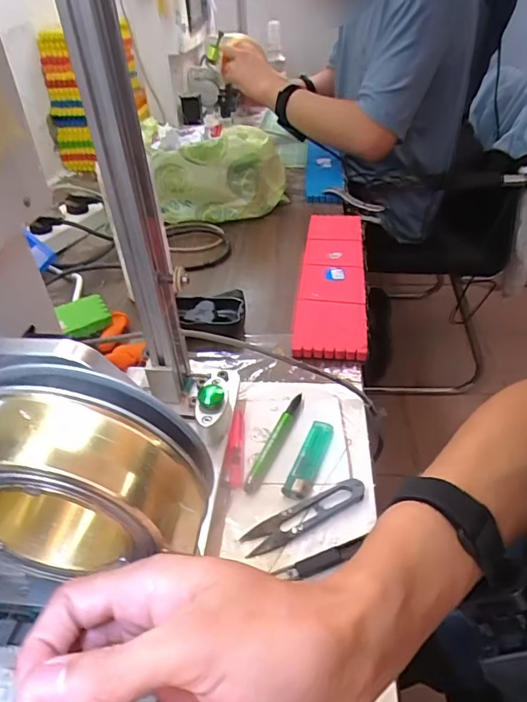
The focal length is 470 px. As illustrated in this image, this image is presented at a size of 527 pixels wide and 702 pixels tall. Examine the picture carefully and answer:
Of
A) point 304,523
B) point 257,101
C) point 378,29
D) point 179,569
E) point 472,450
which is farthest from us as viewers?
point 257,101

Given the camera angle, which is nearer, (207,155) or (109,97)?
(109,97)

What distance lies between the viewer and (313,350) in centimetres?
50.6

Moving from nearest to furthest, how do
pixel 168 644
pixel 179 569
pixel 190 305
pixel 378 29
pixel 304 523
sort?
1. pixel 168 644
2. pixel 179 569
3. pixel 304 523
4. pixel 190 305
5. pixel 378 29

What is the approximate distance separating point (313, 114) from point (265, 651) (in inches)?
34.83

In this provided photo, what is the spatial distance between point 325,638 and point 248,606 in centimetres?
2.8

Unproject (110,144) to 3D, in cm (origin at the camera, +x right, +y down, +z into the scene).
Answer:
(-9.6, -12.9, 29.3)

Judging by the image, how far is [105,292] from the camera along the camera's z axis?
26.38 inches

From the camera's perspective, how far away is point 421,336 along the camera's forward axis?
1638mm

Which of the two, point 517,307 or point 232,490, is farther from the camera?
point 517,307

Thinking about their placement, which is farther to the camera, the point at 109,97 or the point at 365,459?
the point at 365,459

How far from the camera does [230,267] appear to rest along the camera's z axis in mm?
687

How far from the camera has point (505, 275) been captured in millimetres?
1120

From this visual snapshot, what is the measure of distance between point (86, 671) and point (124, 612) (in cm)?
2.4

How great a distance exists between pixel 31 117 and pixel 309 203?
55.8cm

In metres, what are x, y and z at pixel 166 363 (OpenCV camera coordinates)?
(-0.086, 0.011, 0.413)

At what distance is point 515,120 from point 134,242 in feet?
3.107

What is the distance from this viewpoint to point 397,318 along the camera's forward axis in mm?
1635

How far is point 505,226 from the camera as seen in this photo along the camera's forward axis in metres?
1.010

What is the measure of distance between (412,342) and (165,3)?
1199 millimetres

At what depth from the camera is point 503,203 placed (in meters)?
0.969

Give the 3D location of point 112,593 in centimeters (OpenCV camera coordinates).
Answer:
(-6.0, 9.6, 18.6)

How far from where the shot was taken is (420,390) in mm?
1347
